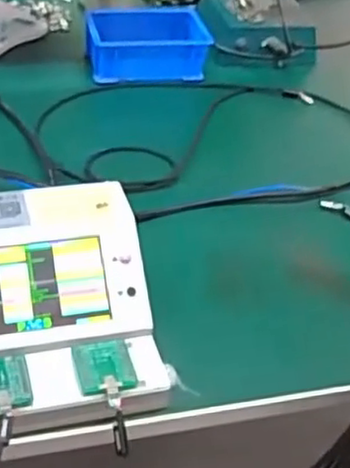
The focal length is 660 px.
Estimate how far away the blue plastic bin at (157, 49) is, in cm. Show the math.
Opposite edges: (86, 46), (213, 42)
Real size ≈ 15.9 cm
Size in pixels = √((213 - 86)² + (46 - 42)²) = 127 px
Distance = focal length · real size / size in pixels = 660 · 15.9 / 127 = 82.6 cm
